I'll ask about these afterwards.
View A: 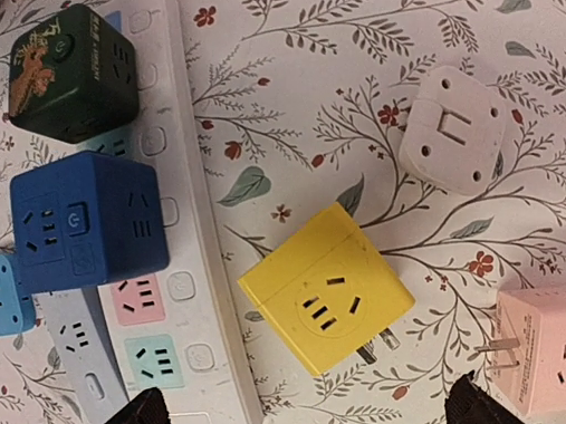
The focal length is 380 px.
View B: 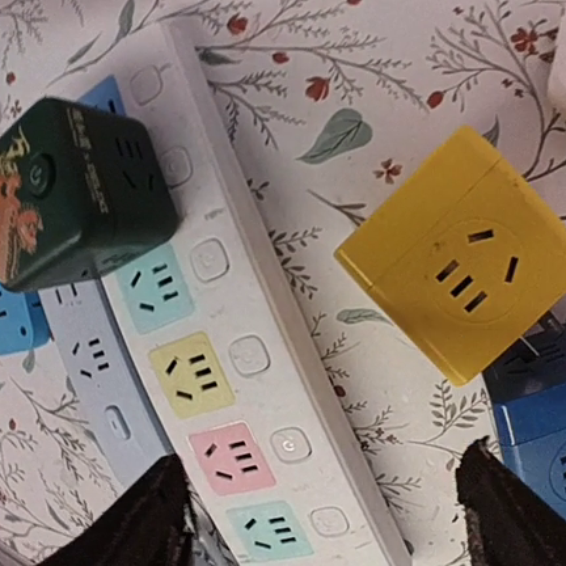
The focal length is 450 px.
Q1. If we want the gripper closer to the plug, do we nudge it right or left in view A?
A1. right

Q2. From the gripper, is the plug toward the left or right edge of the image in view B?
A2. right

